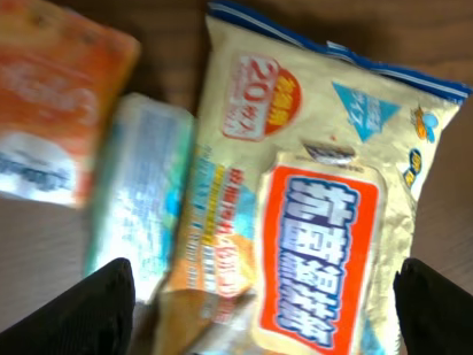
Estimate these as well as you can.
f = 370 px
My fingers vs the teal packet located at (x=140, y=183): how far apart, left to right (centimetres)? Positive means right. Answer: -4.9
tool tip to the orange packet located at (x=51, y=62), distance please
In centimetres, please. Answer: 10.9
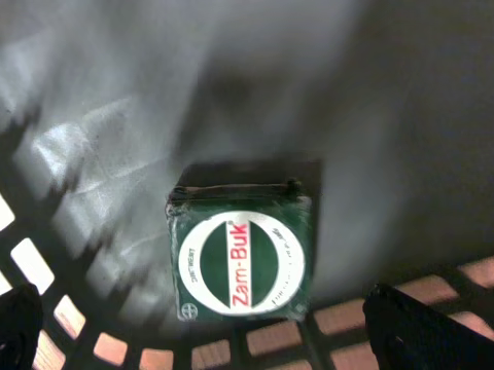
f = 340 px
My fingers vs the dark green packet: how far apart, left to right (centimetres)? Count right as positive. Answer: 1.8
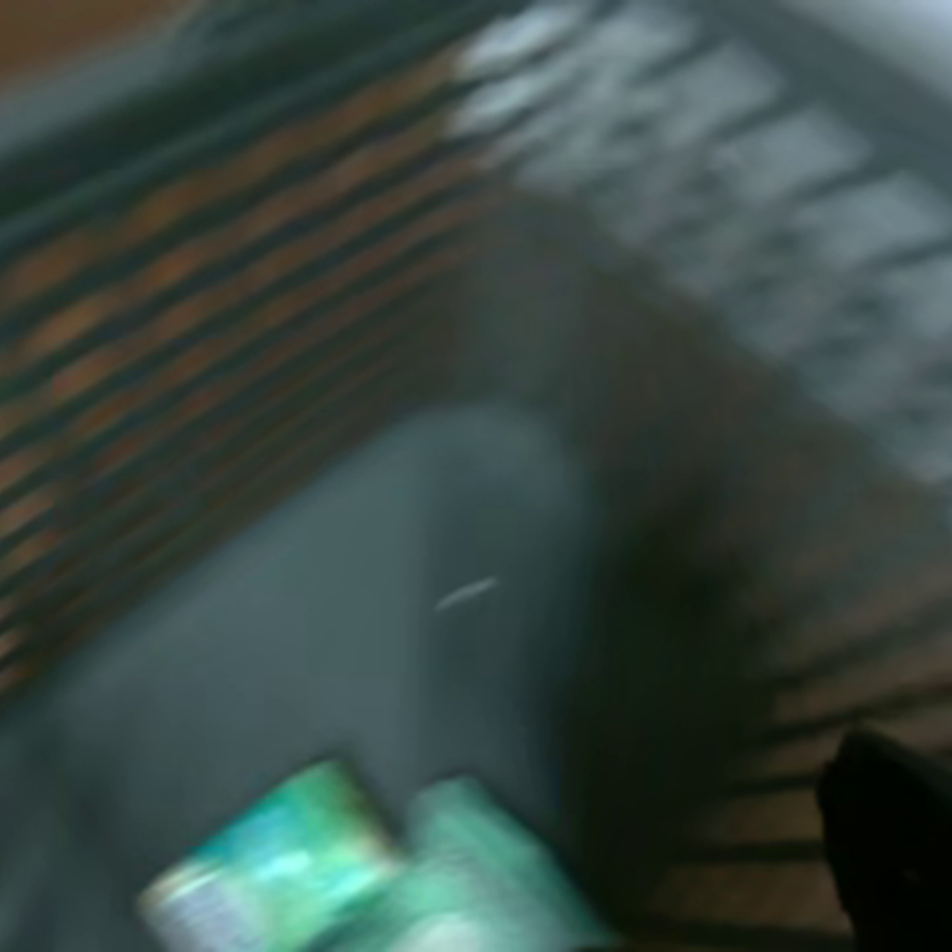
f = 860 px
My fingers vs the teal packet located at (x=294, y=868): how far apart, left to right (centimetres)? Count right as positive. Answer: -3.9
